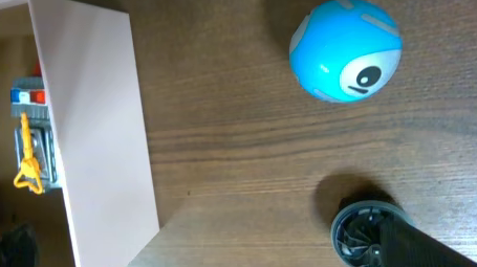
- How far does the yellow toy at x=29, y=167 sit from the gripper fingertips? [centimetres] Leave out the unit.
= 17.9
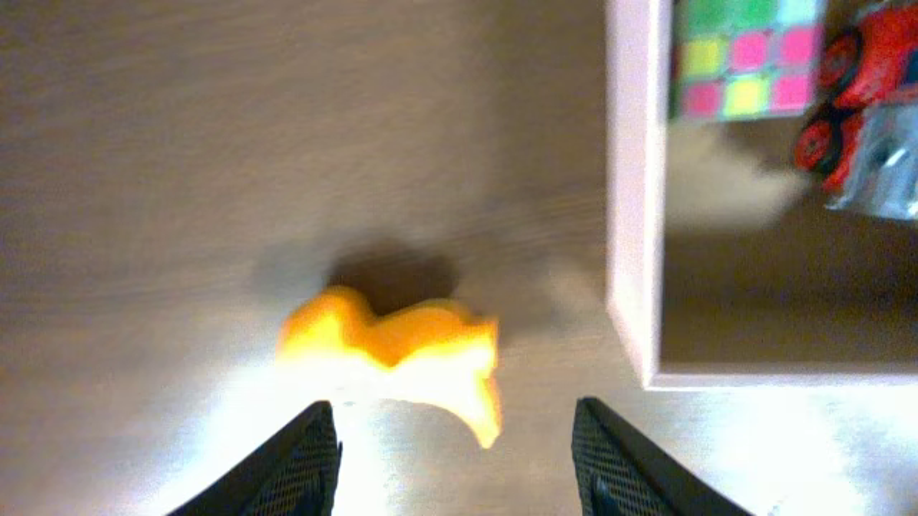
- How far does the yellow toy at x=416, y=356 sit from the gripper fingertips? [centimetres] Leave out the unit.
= 18.9
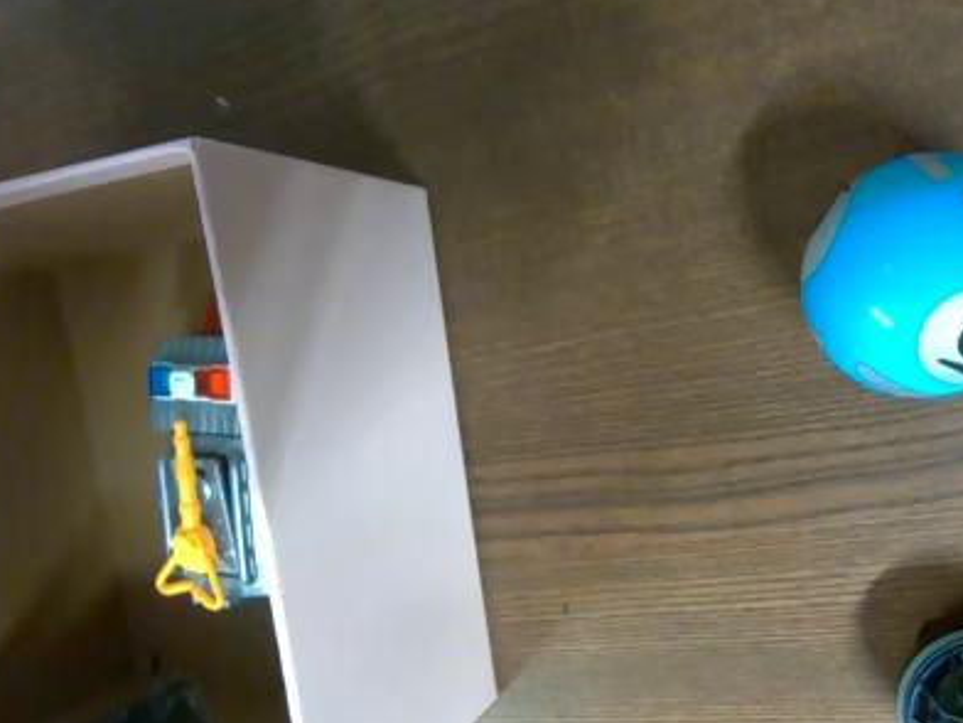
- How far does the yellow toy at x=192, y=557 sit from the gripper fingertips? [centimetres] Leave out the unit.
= 18.2
